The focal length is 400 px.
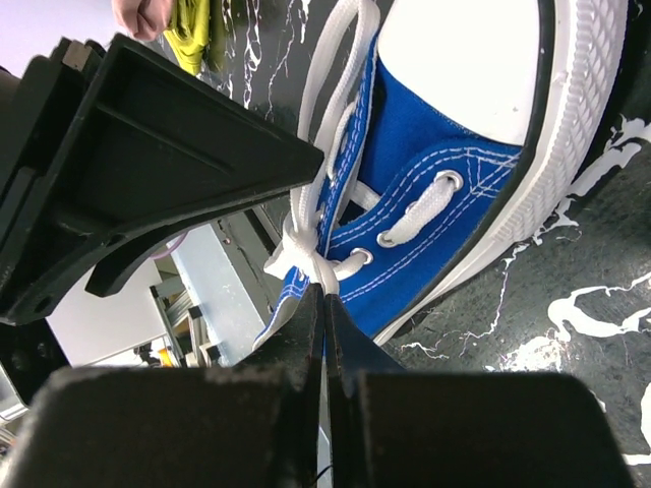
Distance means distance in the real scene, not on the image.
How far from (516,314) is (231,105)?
0.486 ft

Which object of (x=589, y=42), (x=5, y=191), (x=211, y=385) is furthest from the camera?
(x=5, y=191)

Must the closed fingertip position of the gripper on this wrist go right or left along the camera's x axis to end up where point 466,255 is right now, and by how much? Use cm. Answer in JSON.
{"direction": "right", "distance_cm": 5.6}

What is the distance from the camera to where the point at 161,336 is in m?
2.377

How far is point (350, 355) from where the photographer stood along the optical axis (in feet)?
0.283

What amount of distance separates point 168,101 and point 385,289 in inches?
4.56

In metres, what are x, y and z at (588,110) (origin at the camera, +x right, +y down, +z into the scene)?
(0.072, -0.038, 0.109)

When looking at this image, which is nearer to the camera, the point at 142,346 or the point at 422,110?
the point at 422,110

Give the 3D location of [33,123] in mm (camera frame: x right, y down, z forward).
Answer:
(-96, -40, 127)

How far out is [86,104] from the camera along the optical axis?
0.123m

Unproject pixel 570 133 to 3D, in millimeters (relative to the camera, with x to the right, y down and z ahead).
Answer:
(69, -33, 113)

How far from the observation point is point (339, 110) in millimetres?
158

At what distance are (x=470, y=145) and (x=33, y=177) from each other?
136 millimetres

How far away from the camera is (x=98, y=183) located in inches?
5.38

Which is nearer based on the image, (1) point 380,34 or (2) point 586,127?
(2) point 586,127

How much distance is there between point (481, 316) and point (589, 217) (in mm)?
74

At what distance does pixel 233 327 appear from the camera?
65.6 centimetres

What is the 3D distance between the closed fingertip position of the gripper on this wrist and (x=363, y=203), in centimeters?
4.7

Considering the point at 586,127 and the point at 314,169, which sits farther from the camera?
the point at 314,169

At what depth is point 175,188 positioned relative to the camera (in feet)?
0.466

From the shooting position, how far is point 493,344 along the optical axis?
0.637ft

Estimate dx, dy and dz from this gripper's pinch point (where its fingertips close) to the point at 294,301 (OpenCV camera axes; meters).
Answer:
(-0.017, 0.010, 0.070)

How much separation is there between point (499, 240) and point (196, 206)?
0.111 metres

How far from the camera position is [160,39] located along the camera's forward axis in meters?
0.520

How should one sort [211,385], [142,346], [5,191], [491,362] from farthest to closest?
[142,346] → [491,362] → [5,191] → [211,385]

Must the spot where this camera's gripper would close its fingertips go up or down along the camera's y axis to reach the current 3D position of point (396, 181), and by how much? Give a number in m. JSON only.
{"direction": "up", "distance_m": 0.043}

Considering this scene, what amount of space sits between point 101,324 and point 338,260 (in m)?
2.450
